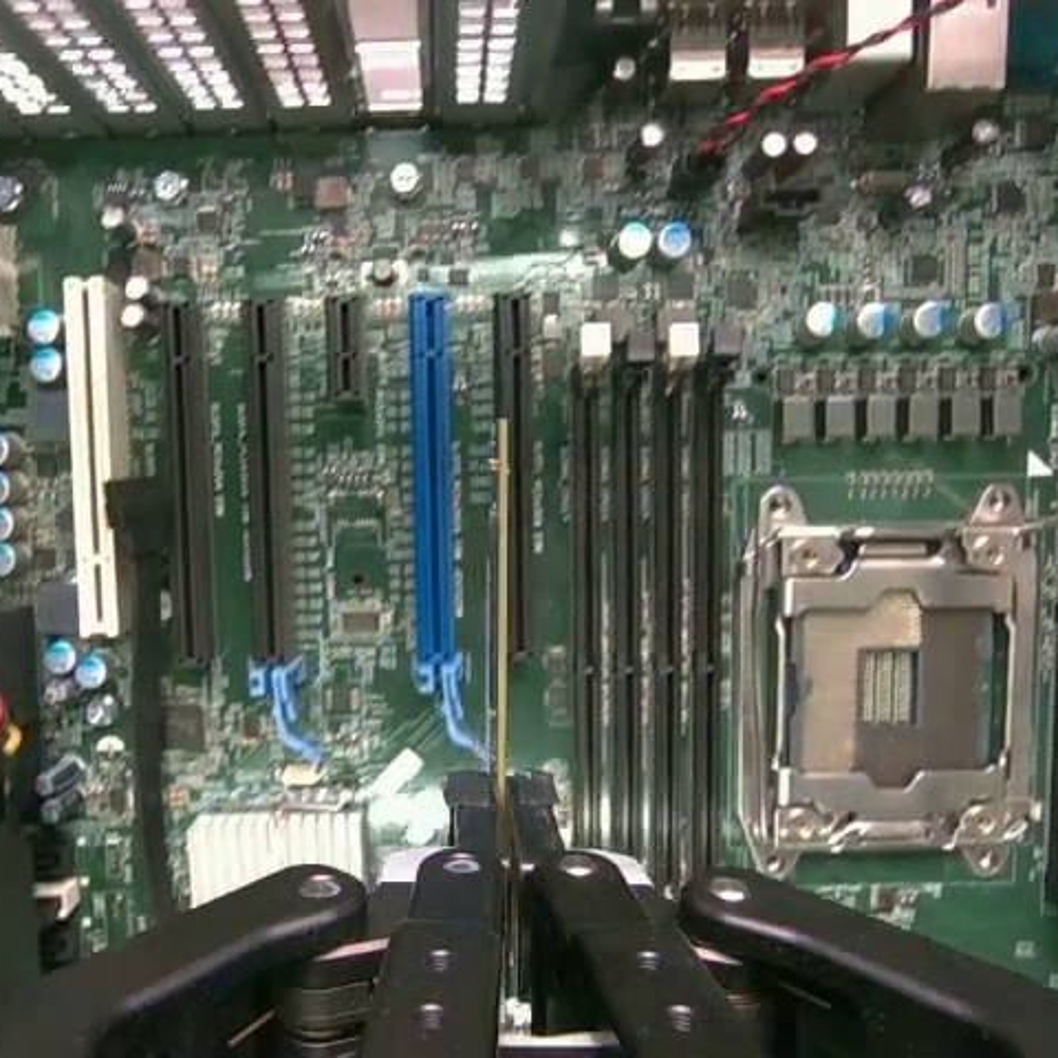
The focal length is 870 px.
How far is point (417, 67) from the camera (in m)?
0.185
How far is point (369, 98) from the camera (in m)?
0.199
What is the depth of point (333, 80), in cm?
18.9
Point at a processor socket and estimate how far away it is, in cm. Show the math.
Position in the image: (887, 638)
Edge pixels: (886, 524), (889, 850)
Apparent size = √((889 - 886)² + (850 - 524)²) = 326 px
True size ≈ 8.4 cm
Distance = focal length × true size / apparent size = 870 × 8.4 / 326 = 22.4 cm
